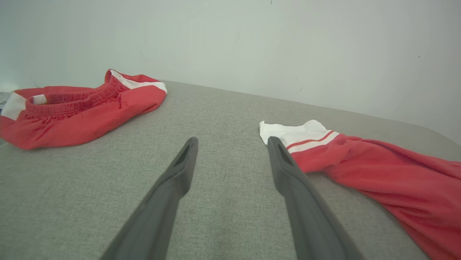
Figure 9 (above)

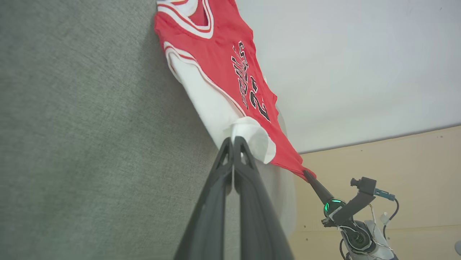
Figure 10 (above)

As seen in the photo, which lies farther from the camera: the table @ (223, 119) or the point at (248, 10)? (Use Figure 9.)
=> point at (248, 10)
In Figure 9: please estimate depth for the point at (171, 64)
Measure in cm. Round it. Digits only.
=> 63
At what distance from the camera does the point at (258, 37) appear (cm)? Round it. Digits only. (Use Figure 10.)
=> 60
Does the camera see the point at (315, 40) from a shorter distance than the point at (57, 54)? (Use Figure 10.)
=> Nope
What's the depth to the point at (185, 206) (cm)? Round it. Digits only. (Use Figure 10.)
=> 20
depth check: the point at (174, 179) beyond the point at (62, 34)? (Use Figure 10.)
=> Yep
